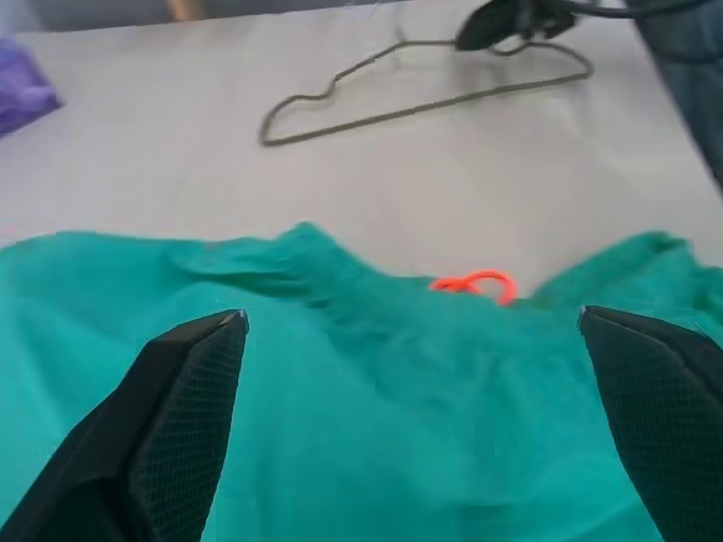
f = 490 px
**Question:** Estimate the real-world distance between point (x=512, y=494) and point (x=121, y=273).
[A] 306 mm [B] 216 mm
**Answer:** [B]

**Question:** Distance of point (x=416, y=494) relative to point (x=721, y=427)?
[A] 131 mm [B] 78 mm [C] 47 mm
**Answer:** [A]

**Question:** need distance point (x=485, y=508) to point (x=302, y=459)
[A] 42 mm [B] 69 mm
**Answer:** [B]

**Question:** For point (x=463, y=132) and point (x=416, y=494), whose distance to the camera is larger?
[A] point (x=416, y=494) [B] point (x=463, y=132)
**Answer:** [B]

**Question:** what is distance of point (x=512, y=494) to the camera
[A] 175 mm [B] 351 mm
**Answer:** [A]

